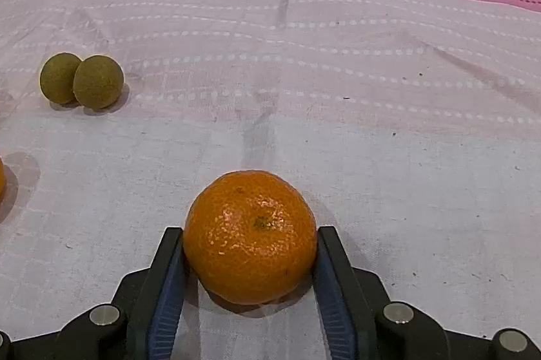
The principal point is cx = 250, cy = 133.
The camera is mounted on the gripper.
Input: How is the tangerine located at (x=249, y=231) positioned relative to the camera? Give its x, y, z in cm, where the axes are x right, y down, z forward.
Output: (0.0, 2.4, 10.1)
